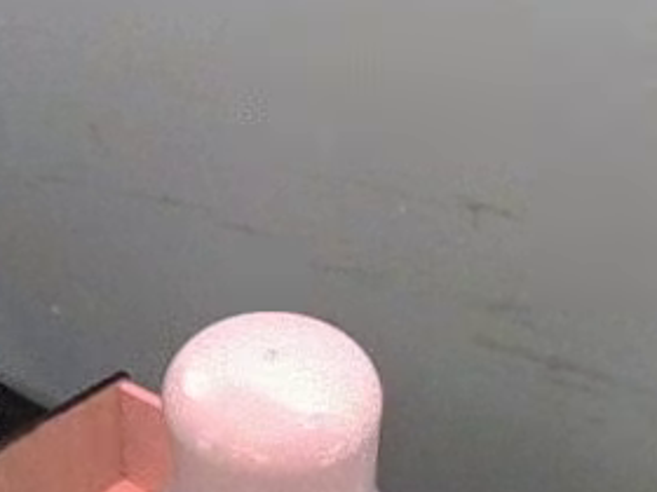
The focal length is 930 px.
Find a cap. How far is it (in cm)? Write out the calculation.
Position in the image: (271, 397)
Opposite edges: (170, 436), (378, 436)
Size in the image = 378 - 170 = 208 px
Physical size: about 3.1 cm
Distance = focal length * physical size / size in the image = 930 * 3.1 / 208 = 13.9 cm
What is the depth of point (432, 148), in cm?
37.2
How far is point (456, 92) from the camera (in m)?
0.36
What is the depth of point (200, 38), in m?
0.43
